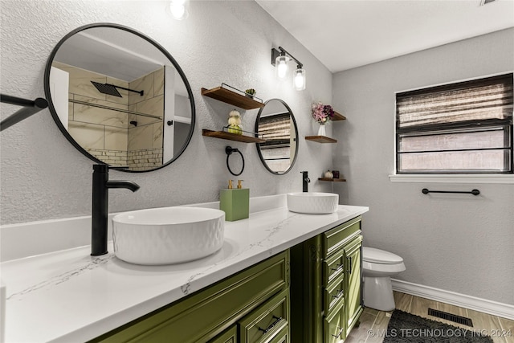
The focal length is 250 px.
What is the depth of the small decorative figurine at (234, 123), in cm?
150.0
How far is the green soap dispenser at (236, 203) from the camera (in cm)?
142.0
